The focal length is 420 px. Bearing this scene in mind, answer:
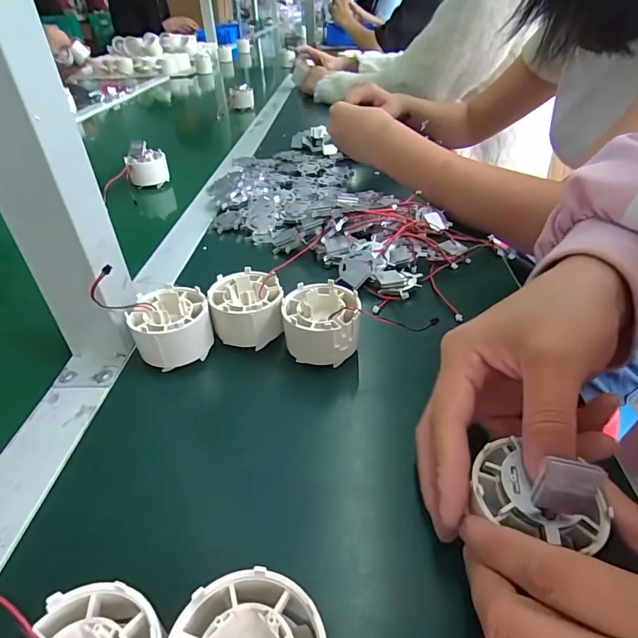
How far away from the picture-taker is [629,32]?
15.42 inches

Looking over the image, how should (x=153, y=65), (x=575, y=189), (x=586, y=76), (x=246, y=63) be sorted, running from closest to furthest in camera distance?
(x=575, y=189), (x=586, y=76), (x=153, y=65), (x=246, y=63)

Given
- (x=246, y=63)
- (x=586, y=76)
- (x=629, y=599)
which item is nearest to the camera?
(x=629, y=599)

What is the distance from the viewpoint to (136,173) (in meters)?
0.578

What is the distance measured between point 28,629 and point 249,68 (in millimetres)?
2838

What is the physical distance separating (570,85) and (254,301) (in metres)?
0.529

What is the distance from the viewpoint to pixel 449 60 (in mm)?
768

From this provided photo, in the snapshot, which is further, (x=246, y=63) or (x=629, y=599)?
(x=246, y=63)

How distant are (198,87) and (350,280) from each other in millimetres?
1615

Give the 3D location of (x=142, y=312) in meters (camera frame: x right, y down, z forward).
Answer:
(-0.118, -0.004, 0.285)

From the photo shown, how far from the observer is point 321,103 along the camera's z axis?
1017mm

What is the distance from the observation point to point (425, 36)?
751 millimetres

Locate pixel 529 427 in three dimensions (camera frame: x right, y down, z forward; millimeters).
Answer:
(86, 45, 173)

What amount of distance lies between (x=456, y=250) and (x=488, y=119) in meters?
0.434

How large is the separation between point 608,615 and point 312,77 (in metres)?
1.159

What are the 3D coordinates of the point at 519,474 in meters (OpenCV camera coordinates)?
(0.082, 0.063, 0.173)

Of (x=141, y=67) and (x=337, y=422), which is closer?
(x=337, y=422)

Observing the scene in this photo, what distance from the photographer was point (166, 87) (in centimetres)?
165.3

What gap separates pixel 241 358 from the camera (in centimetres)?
29.9

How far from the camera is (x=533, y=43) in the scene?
2.089 ft

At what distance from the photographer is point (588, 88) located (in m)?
0.511

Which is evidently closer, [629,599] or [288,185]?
[629,599]

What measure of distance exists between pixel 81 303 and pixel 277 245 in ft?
0.632
